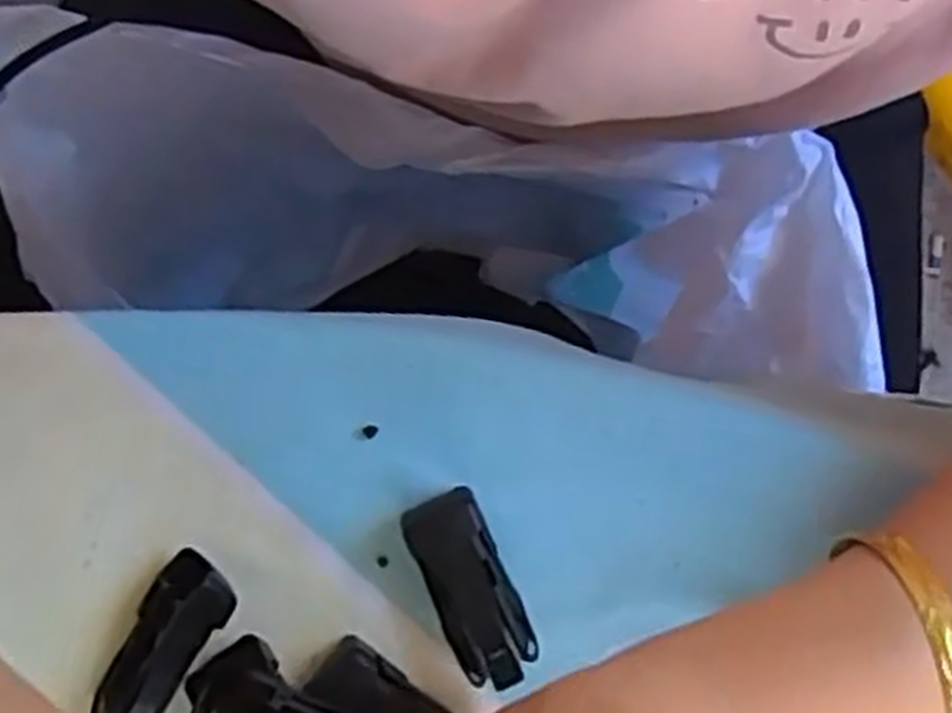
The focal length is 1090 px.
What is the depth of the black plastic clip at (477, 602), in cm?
27.9
